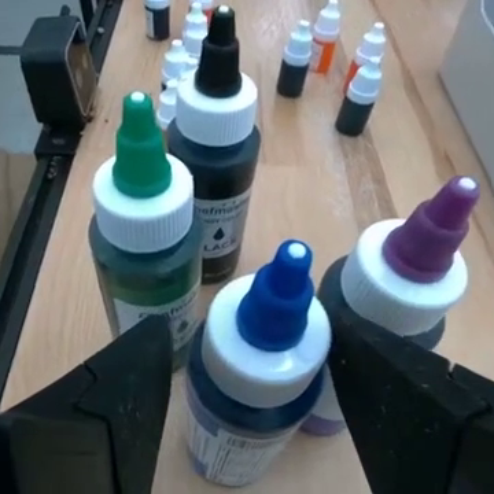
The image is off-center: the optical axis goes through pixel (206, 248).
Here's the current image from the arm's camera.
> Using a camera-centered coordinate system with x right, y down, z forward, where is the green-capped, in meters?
(-0.017, -0.019, 0.111)
